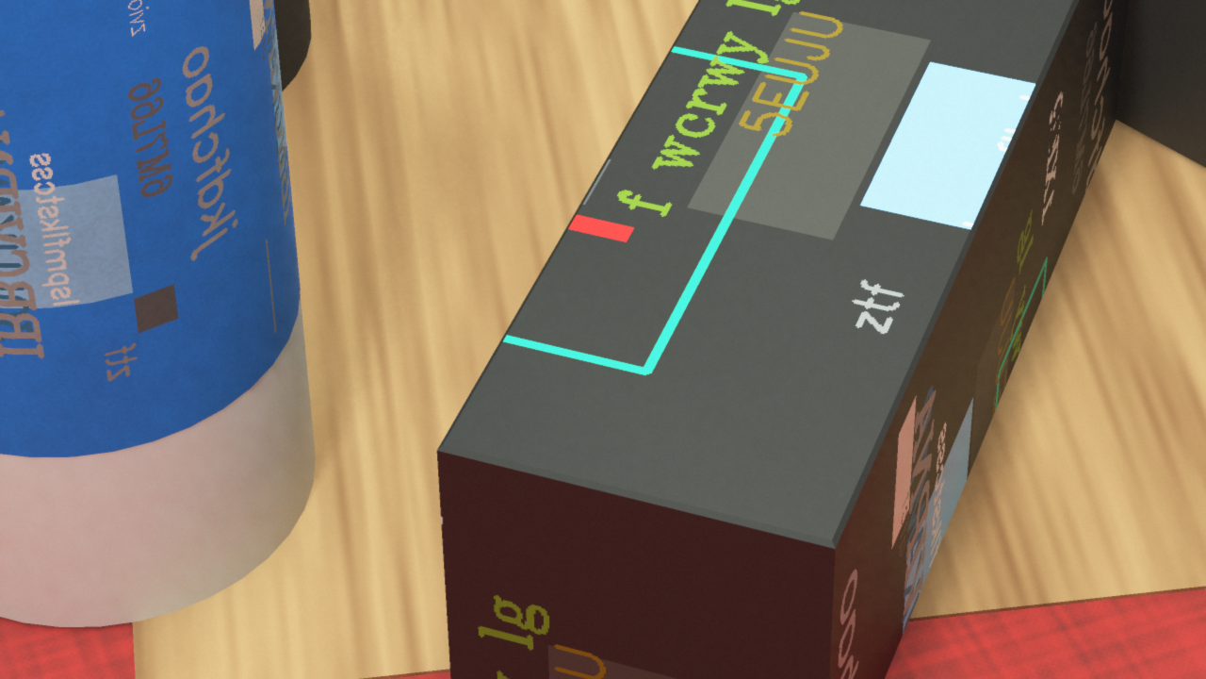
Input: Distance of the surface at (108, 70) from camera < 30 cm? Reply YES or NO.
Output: NO
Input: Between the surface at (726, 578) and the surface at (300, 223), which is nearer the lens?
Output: surface at (726, 578)
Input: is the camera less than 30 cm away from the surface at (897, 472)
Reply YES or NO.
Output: NO
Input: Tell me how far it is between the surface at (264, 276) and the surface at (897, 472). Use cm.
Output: 11
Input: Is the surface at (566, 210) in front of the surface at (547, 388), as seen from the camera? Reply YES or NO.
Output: NO
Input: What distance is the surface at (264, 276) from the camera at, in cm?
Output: 57
